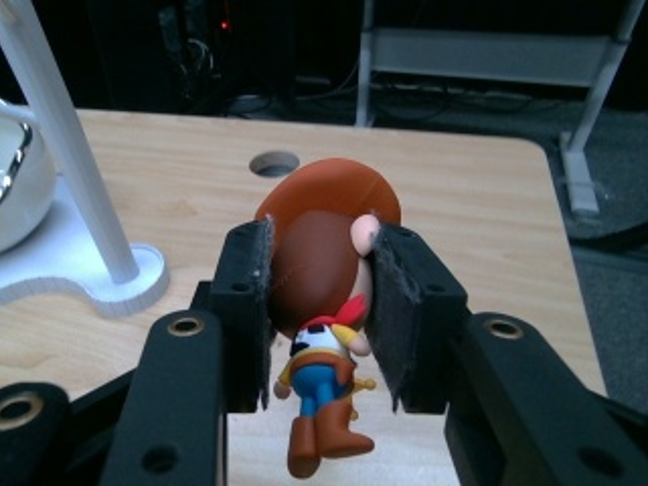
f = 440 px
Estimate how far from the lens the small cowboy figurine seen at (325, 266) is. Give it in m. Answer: 0.10
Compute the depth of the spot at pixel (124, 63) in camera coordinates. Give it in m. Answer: 1.48
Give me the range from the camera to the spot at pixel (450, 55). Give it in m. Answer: 1.50
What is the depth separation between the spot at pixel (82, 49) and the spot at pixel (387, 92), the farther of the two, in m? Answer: 0.60
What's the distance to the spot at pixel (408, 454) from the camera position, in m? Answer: 0.23
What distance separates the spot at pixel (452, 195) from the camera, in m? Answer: 0.39
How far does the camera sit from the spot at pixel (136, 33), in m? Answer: 1.43
